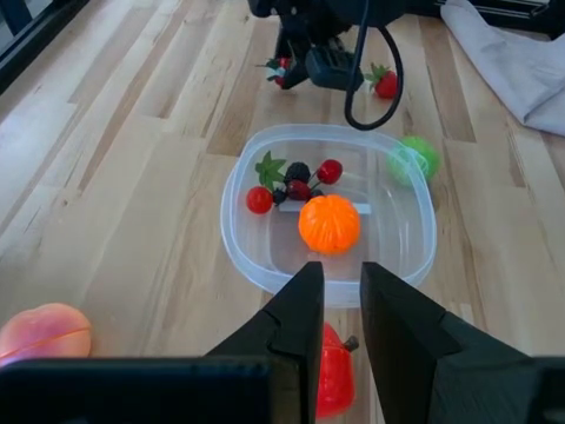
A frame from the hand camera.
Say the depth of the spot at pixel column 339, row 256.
That's 33.0cm.
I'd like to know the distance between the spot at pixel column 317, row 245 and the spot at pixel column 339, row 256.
~2.9cm
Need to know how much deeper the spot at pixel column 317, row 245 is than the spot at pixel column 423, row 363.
It's 25.3cm farther away.
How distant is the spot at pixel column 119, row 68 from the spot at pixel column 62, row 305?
Roughly 31.6cm in a straight line.
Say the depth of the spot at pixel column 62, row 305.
Close to 27.5cm.
